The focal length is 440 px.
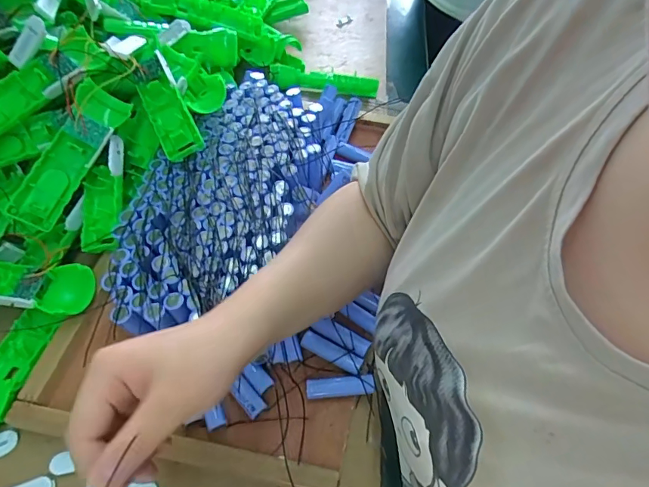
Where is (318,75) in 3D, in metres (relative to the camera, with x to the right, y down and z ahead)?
(-0.008, -0.250, 0.654)

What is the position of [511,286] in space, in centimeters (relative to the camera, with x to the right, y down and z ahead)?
(9.7, 2.2, 21.9)

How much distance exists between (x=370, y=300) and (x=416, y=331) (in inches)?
7.42

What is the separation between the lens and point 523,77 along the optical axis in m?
0.23

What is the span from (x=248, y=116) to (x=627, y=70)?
0.42 metres

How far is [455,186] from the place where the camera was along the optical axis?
0.880 ft

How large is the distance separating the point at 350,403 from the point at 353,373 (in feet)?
0.10

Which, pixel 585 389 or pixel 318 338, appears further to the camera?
pixel 318 338

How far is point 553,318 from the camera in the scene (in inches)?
7.75

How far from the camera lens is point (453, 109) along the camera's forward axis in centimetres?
27.6

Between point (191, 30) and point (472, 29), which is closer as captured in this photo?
point (472, 29)

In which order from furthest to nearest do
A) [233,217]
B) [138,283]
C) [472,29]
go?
[233,217] → [138,283] → [472,29]

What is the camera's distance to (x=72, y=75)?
0.48m

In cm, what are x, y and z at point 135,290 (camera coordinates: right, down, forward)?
(-17.4, 4.3, 41.6)

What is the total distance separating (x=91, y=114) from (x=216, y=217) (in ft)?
0.61

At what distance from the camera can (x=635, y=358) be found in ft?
0.55

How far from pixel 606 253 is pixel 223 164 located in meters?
0.41

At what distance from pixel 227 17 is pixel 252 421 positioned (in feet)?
1.81

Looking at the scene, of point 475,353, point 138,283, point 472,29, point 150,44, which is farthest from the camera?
point 150,44

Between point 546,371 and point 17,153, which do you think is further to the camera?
point 17,153

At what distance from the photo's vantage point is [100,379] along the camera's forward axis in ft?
0.84

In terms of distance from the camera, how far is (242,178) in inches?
19.23

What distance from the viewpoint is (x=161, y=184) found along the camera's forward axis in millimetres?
485
